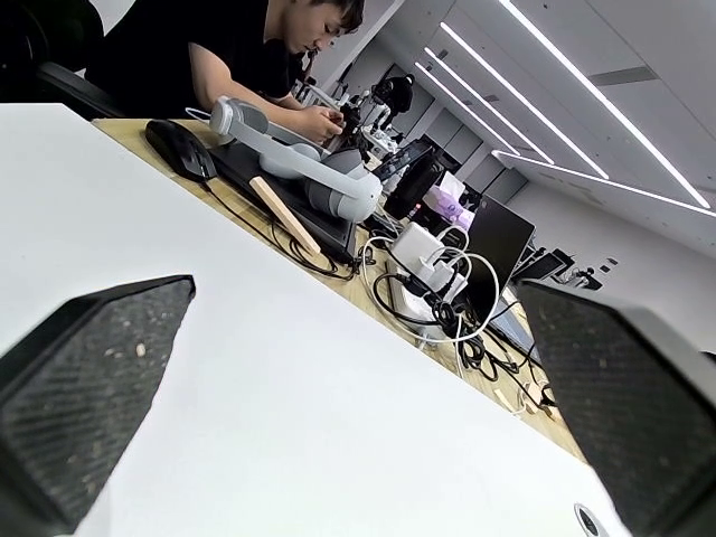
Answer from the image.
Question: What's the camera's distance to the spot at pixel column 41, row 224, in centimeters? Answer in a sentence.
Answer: In camera coordinates, the spot at pixel column 41, row 224 has a depth of 25.0 cm.

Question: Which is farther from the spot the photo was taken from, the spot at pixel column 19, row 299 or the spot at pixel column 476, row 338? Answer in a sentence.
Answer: In terms of distance to the camera, between the spot at pixel column 19, row 299 and the spot at pixel column 476, row 338 the larger belongs to the spot at pixel column 476, row 338.

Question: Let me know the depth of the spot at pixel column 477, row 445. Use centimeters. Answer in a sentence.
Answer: Looking through the camera, the spot at pixel column 477, row 445 is about 38.4 cm away.

